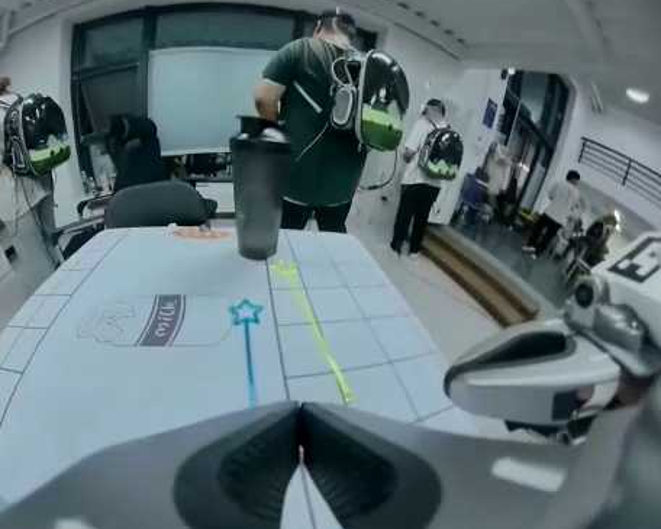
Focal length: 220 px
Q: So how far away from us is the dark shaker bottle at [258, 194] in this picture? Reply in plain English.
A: I'd say 30.1 cm.
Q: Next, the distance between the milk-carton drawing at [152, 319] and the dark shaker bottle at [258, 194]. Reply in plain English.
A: It's about 21.9 cm.
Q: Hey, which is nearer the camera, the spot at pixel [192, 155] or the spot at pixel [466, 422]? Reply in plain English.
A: The spot at pixel [466, 422] is nearer the lens.
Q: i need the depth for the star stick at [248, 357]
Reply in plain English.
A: It's 19.4 cm away.
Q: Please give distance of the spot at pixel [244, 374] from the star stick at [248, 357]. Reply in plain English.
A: Straight line: 2.0 cm.
